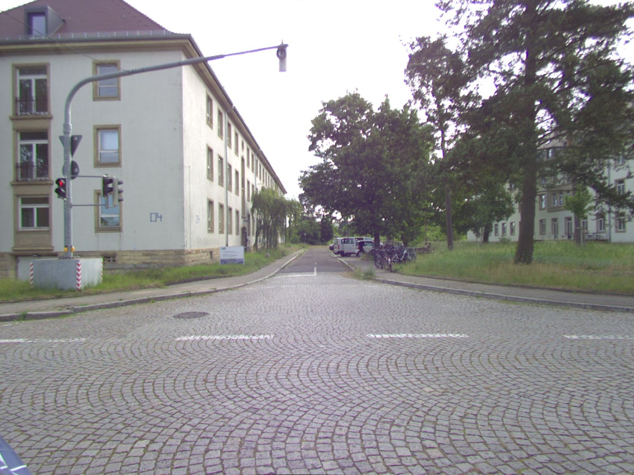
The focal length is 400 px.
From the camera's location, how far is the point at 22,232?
20877mm

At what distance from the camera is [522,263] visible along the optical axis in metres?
17.6

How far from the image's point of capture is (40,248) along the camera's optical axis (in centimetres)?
2083

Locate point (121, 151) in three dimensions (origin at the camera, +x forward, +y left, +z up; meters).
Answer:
(20.94, 10.58, 4.54)

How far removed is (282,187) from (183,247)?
57.3 meters

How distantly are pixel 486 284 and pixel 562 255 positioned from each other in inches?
403

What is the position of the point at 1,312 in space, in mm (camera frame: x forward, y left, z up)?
(8787, 7262, -1677)

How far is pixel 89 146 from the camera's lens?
2093 centimetres

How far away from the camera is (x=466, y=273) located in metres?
14.4

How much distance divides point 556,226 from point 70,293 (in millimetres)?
60151

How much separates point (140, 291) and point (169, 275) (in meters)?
6.81

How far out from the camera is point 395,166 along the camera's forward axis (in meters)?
28.5

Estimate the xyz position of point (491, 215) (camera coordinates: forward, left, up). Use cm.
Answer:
(5538, -2388, 289)

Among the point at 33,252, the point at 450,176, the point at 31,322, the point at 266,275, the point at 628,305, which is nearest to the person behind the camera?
the point at 31,322

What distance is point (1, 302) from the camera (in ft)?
32.2

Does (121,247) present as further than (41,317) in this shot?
Yes

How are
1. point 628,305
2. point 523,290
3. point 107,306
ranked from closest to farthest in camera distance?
point 628,305 < point 107,306 < point 523,290

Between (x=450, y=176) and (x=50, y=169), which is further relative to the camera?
(x=50, y=169)

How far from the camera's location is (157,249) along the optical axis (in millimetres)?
20916

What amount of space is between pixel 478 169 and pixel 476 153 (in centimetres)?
233

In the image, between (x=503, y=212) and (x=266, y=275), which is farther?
(x=503, y=212)

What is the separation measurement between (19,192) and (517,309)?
24265 millimetres

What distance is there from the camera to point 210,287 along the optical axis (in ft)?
45.1
